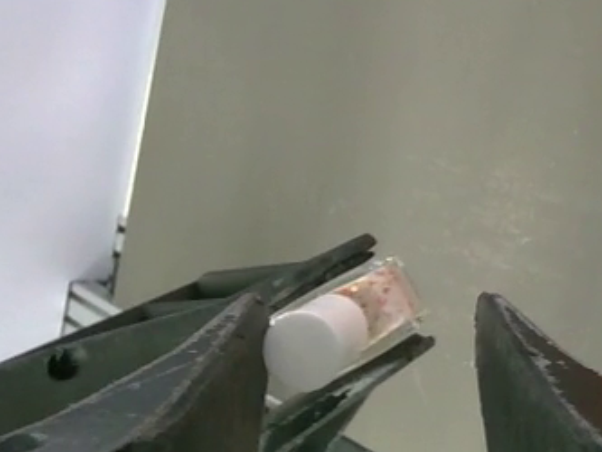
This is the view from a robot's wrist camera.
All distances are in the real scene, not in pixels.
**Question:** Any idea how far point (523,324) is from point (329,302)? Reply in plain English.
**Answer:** Straight line: 5.3 cm.

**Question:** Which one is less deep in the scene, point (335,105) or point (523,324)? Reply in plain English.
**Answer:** Looks like point (523,324).

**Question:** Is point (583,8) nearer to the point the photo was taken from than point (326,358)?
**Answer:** No.

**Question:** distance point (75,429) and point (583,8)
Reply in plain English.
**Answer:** Approximately 46.4 cm.

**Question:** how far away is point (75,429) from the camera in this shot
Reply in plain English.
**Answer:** It's roughly 8.3 cm from the lens.

